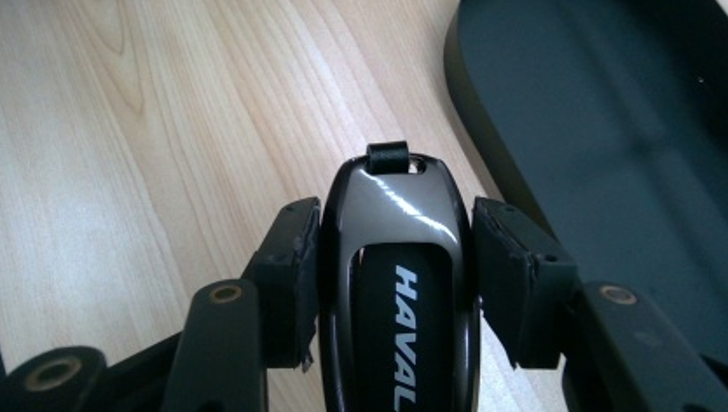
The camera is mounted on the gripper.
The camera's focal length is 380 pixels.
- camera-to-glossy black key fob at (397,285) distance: 8.6 centimetres.
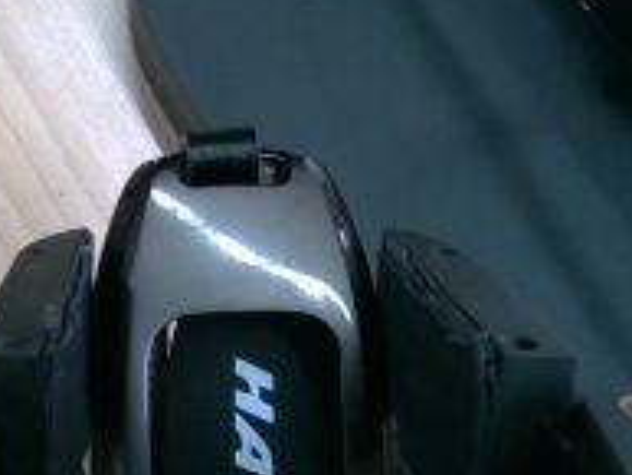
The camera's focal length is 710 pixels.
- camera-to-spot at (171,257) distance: 8.8 centimetres.
